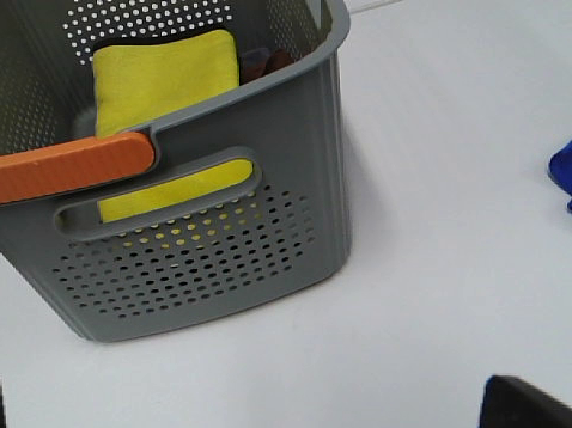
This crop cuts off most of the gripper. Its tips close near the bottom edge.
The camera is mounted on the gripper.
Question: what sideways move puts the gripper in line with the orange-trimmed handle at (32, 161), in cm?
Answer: left: 9.8 centimeters

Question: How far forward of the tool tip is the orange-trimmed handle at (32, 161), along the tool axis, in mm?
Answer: 180 millimeters

